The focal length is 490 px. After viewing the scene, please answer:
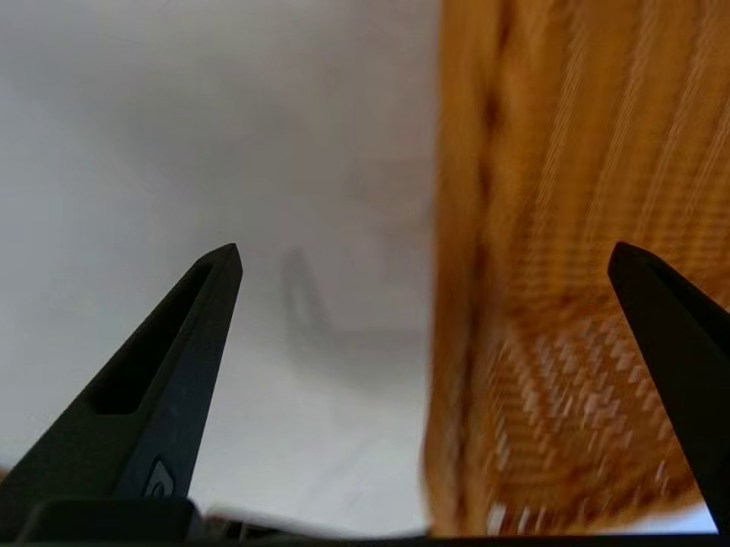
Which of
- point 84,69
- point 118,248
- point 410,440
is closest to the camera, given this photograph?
point 84,69

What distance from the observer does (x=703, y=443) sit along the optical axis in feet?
0.271

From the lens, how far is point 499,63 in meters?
0.147

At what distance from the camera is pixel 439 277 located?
0.182 metres

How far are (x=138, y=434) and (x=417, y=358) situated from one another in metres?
0.142

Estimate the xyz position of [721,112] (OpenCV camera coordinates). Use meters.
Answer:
(0.135, -0.061, 0.177)

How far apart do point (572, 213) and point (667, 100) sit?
0.166 ft

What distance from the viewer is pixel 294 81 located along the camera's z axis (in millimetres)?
139

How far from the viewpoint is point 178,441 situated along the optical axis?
0.084 m

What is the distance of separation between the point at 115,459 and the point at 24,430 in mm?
139

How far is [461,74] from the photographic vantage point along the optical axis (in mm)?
148

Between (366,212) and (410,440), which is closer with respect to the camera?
(366,212)

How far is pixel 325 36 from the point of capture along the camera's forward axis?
0.136 meters

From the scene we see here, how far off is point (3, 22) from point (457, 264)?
14.2 cm

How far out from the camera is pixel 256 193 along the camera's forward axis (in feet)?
0.500

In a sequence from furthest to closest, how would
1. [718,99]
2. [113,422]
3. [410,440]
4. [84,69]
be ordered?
1. [410,440]
2. [718,99]
3. [84,69]
4. [113,422]

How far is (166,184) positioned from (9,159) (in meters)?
0.037

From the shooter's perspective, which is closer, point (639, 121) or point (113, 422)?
point (113, 422)

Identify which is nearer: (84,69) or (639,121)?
(84,69)

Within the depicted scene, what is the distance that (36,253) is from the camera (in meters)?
0.146

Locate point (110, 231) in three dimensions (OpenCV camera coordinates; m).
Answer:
(-0.074, -0.012, 0.148)

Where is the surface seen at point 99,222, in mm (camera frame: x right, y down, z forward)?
(-76, -15, 146)

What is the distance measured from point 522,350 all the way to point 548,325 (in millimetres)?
15
